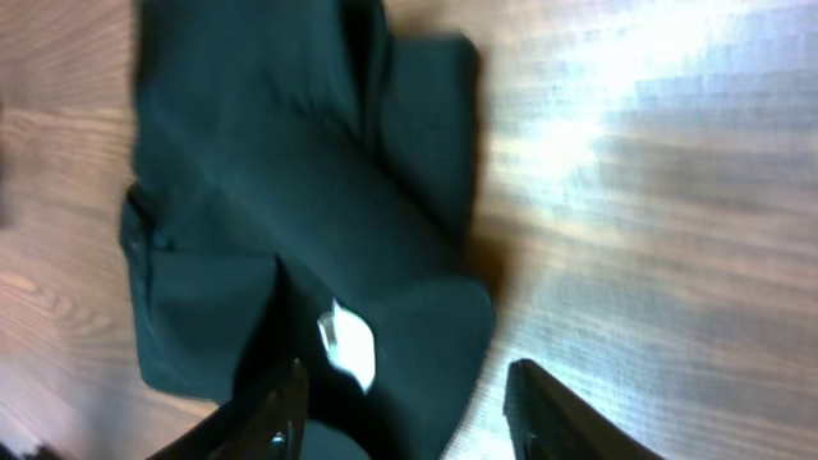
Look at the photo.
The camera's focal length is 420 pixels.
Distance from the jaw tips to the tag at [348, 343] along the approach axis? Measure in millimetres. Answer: 72 mm
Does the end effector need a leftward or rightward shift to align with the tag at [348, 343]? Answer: left
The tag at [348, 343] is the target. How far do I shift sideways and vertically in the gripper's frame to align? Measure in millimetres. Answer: left: 25 mm and down: 49 mm
